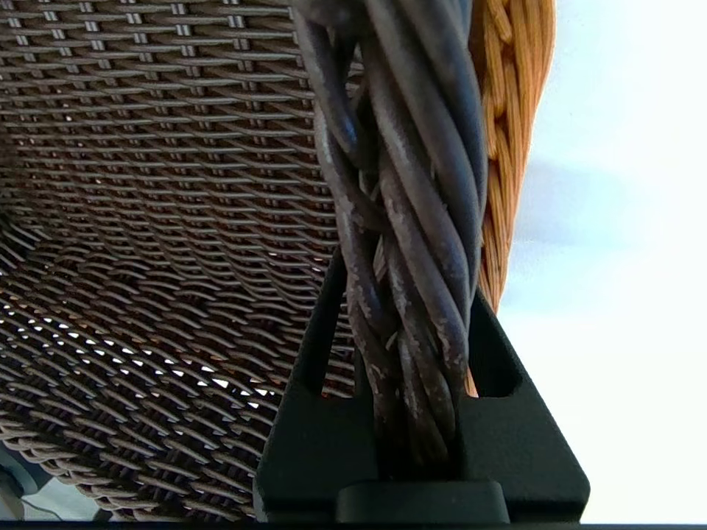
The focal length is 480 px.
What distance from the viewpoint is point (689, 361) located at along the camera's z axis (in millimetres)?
277

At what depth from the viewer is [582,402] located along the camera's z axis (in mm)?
311

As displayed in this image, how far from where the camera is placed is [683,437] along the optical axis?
11.81 inches

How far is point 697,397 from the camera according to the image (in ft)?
0.934

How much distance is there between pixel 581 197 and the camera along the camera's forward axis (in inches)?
10.09

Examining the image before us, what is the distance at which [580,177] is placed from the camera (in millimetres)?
251

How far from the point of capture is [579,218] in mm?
261
